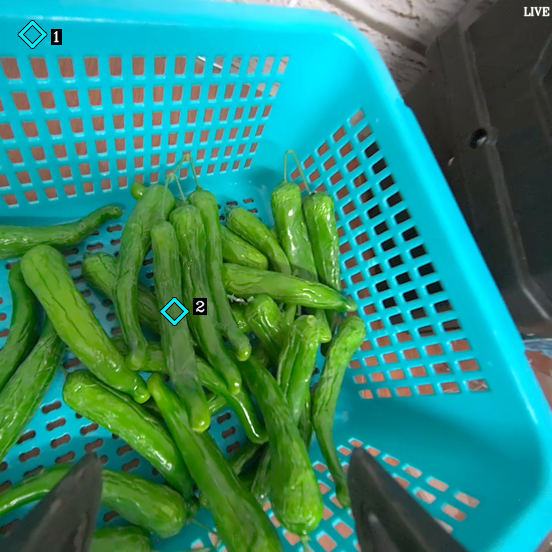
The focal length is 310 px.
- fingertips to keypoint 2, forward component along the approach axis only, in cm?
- 7.6 cm forward.
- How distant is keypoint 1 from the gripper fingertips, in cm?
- Something like 15.8 cm.
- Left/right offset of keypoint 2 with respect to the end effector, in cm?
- 2.9 cm to the left to line up with keypoint 2.
